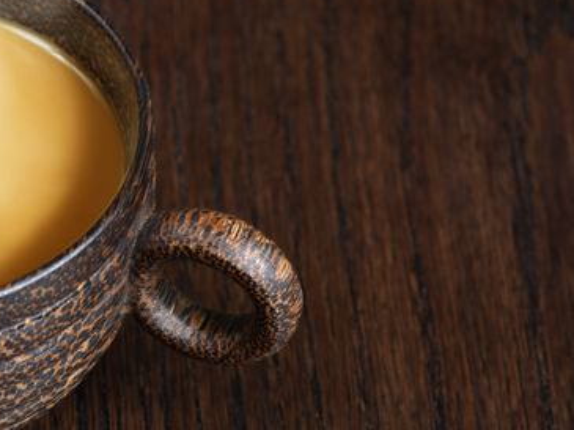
how far away is the point at column 393, row 43 from the camera in this shot
A. 546 mm
B. 291 mm
-> A
What distance is the curved handle loop located at column 231, row 262 from the camera at?
A. 419 mm
B. 272 mm
-> A
Give me the depth of the point at column 16, row 38.
A. 478 mm
B. 1024 mm
-> A
Find the distance between the point at column 263, row 46 and the camera.
A. 542 mm
B. 249 mm
-> A
I need to know if the point at column 96, row 41 is closer than 200 mm to the camera.
A. Yes
B. No
-> B
Say how far the point at column 96, row 41 is from the curved handle loop located at column 231, row 262.
A. 108 mm
B. 66 mm
C. 41 mm
-> B
How far would I have to move to get from the point at column 263, row 46 to the point at column 16, row 38 in a straight line?
A. 160 mm
B. 88 mm
-> B
